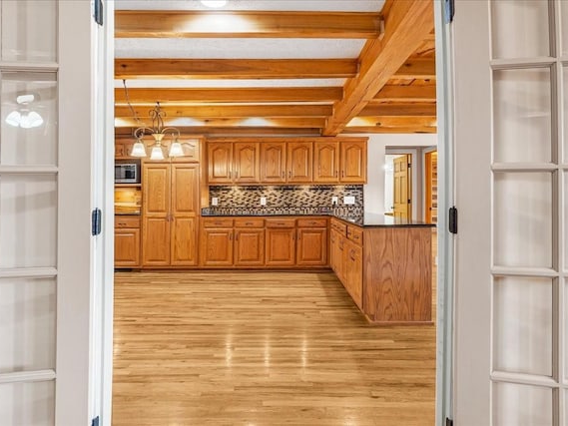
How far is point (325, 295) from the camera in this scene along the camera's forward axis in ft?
16.0

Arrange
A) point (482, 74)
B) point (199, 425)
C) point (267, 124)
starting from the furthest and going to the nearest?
point (267, 124), point (199, 425), point (482, 74)

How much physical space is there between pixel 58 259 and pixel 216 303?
3.30m

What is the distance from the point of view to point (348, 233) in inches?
186

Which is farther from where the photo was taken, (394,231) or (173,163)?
(173,163)

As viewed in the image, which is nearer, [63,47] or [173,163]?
[63,47]

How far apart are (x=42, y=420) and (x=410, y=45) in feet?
9.65

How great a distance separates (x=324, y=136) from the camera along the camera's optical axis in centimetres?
689

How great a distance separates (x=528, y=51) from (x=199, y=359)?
272 cm

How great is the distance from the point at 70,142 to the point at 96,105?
167 mm

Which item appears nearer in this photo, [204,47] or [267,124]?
[204,47]

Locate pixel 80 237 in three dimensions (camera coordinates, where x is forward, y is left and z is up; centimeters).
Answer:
(133, 71, -9)

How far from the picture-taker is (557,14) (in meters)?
1.29

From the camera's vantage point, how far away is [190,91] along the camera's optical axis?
4864mm

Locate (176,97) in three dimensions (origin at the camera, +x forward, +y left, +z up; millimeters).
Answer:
(4898, 1379, 1481)

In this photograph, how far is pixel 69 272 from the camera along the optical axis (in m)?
1.33

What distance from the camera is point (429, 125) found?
21.8 feet

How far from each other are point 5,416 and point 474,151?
73.7 inches

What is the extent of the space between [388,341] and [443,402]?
1929mm

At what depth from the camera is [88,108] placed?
1340 mm

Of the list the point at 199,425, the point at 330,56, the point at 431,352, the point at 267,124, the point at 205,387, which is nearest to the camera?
the point at 199,425

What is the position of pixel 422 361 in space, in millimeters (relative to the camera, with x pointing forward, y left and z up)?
(2877, -1036, -1111)

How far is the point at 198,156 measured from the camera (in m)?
6.44
